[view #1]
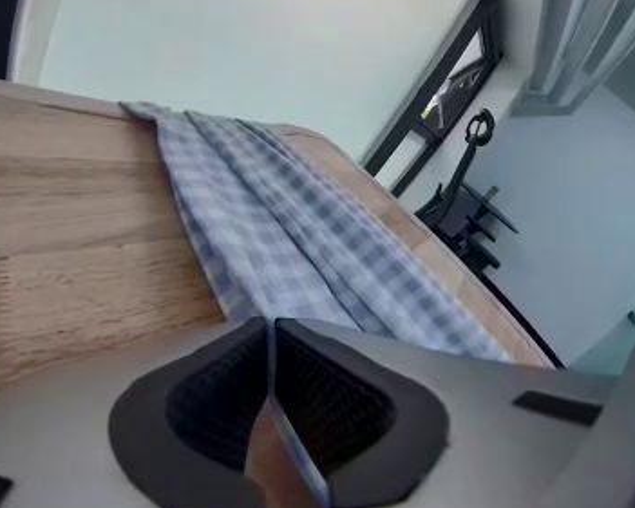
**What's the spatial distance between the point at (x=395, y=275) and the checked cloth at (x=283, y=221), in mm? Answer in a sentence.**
Taking depth into account, the point at (x=395, y=275) and the checked cloth at (x=283, y=221) are 107 millimetres apart.

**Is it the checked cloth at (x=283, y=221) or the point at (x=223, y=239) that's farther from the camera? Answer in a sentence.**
Of the checked cloth at (x=283, y=221) and the point at (x=223, y=239), the more remote from the camera is the checked cloth at (x=283, y=221).

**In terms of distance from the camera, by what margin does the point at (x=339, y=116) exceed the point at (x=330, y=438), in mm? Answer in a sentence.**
Taking the point at (x=330, y=438) as the reference, the point at (x=339, y=116) is farther away by 1038 millimetres.

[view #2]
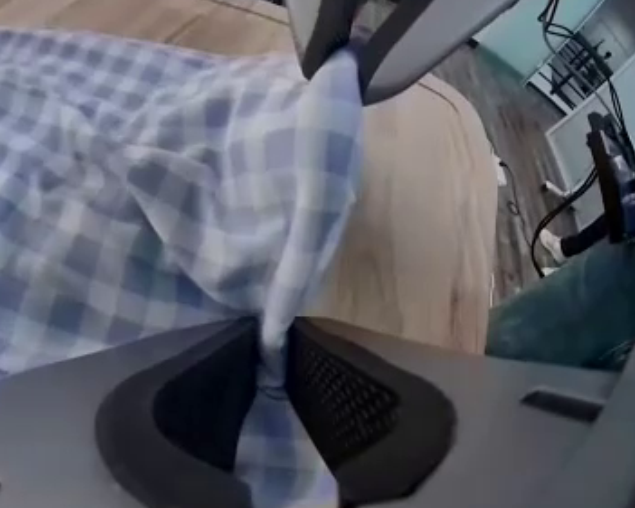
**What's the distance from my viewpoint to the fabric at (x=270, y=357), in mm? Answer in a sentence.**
The depth of the fabric at (x=270, y=357) is 114 millimetres.

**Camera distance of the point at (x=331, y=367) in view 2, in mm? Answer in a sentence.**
The point at (x=331, y=367) in view 2 appears at a camera distance of 86 millimetres.

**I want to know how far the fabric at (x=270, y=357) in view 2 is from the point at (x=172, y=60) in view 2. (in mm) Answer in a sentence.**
The estimated distance from the point at (x=172, y=60) in view 2 to the fabric at (x=270, y=357) in view 2 is 178 millimetres.

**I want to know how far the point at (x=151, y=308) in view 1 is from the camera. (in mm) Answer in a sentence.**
In camera coordinates, the point at (x=151, y=308) in view 1 has a depth of 116 millimetres.

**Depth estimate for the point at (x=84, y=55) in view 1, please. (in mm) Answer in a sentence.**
The z-distance from the camera to the point at (x=84, y=55) in view 1 is 335 millimetres.

